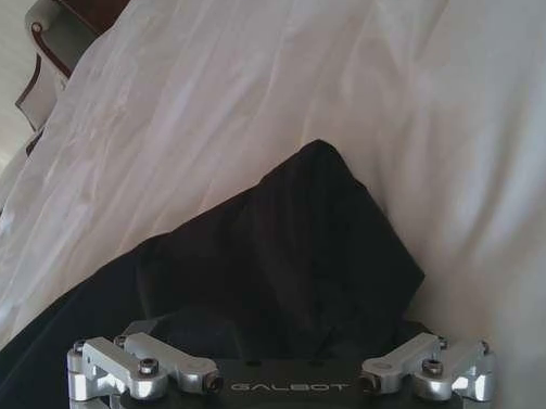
1. Guess how far pixel (x=408, y=195) is from the lens.
approx. 213 mm
2. Which object, pixel (x=172, y=8) or pixel (x=87, y=230), has more distance to the camera?
pixel (x=172, y=8)
3. How far is pixel (x=155, y=72) from where the picture was taken?
approx. 656 mm
4. Compute the depth of pixel (x=506, y=65) in camera coordinates.
approx. 187 mm
